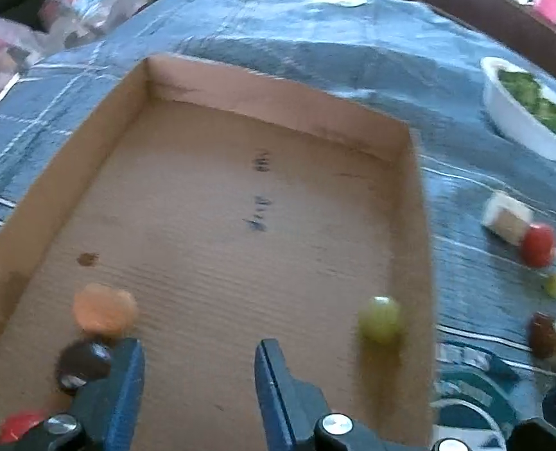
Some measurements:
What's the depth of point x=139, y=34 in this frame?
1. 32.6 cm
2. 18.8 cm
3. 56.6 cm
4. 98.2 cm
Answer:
1.
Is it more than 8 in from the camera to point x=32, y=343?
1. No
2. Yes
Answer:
1.
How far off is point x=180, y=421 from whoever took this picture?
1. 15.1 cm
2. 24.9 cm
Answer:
1.
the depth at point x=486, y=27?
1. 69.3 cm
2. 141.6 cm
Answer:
1.
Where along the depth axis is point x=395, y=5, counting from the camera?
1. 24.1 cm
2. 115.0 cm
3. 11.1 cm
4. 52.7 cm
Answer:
4.
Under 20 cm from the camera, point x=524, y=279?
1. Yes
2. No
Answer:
2.
